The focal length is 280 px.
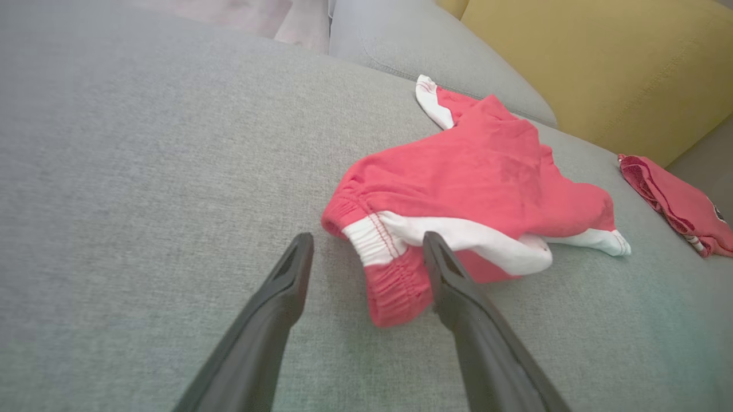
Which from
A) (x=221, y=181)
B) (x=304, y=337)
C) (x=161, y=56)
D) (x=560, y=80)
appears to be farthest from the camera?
(x=560, y=80)

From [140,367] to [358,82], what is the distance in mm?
312

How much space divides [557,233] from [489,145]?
0.264 feet

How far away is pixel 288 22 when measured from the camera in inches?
61.27

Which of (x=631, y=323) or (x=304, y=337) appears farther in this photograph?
(x=631, y=323)

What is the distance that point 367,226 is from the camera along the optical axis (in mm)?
124

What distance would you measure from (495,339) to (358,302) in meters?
0.096

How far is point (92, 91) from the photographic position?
185 millimetres

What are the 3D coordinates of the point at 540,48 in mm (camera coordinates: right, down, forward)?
(547, -535, 853)

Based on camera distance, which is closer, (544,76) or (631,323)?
(631,323)

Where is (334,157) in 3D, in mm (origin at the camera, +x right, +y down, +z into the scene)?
(-24, -46, 212)

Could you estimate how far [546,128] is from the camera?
1.495 ft

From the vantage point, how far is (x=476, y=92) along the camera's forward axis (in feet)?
1.995

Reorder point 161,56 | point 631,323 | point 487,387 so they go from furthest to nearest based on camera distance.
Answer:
point 161,56, point 631,323, point 487,387

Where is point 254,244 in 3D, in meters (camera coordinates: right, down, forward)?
(-0.061, 0.014, 0.152)

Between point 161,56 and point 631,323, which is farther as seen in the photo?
point 161,56

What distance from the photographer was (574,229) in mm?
206

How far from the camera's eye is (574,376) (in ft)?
0.560

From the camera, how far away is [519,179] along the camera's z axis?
20.1cm

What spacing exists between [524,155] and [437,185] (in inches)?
3.93

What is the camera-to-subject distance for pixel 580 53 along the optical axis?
71.8 cm

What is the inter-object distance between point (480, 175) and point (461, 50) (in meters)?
0.661

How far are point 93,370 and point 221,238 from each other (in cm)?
7.3
